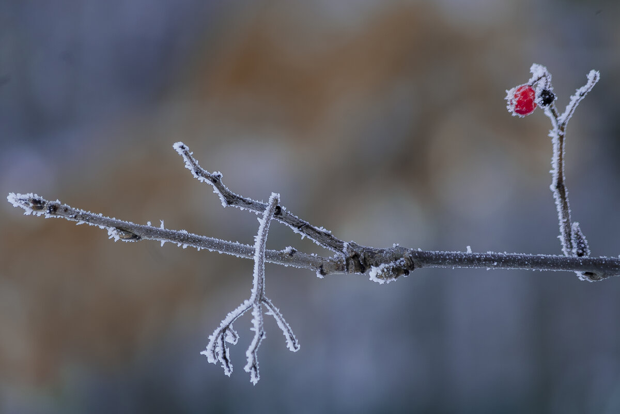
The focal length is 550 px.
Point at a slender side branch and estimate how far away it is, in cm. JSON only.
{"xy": [170, 235], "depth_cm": 13.7}
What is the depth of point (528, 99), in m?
0.160
